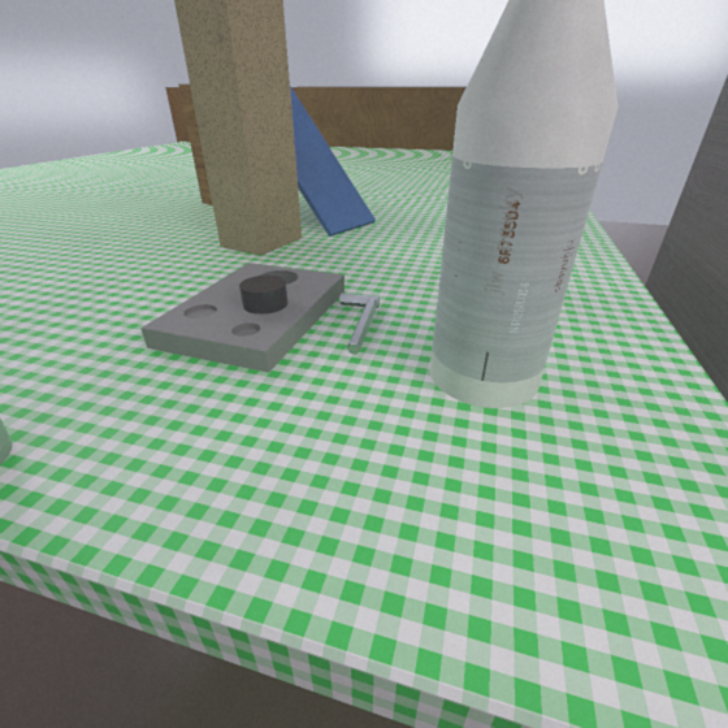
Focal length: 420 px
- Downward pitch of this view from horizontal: 33°
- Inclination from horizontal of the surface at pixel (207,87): 90°
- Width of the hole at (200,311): 2.0 centimetres
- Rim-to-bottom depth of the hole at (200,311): 0.3 centimetres
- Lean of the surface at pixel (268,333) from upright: 90°
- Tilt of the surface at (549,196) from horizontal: 90°
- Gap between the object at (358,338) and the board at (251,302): 0.5 centimetres
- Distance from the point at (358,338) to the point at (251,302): 6.8 centimetres
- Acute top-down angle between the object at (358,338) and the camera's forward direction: 11°
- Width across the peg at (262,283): 2.8 centimetres
